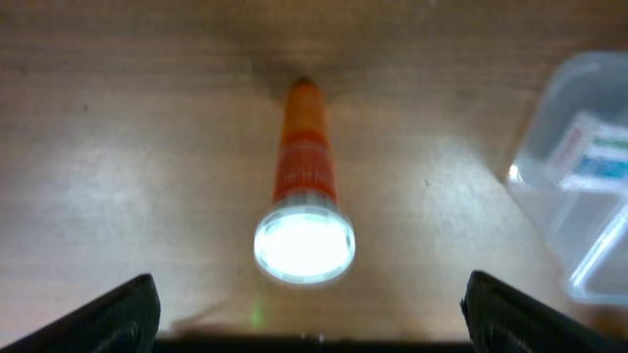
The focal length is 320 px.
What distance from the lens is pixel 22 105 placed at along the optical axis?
223 millimetres

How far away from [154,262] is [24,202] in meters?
0.117

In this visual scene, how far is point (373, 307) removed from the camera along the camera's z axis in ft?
1.165

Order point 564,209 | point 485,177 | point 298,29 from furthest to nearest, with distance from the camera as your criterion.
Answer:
point 564,209
point 485,177
point 298,29

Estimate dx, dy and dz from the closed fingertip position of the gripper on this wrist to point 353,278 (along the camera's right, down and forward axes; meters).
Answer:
(0.040, 0.071, 0.233)

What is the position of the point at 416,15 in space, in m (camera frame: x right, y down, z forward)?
(0.063, -0.101, 0.197)

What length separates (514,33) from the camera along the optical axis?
0.664ft

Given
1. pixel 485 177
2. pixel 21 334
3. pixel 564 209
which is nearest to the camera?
pixel 485 177

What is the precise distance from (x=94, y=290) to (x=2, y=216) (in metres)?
0.110

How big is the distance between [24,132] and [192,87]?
0.445 feet

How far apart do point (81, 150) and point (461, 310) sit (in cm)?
40.6

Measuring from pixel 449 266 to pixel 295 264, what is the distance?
25.7 cm

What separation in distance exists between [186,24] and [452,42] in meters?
0.170

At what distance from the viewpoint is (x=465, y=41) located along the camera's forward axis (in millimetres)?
205

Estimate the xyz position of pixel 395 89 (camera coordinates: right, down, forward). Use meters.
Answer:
(0.056, -0.061, 0.221)

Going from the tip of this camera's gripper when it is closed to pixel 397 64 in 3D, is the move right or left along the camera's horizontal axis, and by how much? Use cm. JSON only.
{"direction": "right", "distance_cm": 5.6}

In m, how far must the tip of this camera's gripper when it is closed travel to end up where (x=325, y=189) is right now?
0.038

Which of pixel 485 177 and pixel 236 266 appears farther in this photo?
pixel 236 266

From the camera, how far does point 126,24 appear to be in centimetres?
19.7

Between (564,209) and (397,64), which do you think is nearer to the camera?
(397,64)

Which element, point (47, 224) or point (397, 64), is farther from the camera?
point (47, 224)

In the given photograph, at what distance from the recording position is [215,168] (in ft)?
0.828

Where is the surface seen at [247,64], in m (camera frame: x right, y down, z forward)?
(-0.045, -0.075, 0.211)

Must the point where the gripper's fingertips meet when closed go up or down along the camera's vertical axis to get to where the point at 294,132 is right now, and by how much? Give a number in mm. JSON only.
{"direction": "up", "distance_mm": 56}

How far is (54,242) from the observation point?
0.964 feet

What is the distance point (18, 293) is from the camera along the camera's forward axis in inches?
13.12

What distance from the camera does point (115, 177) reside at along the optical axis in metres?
0.256
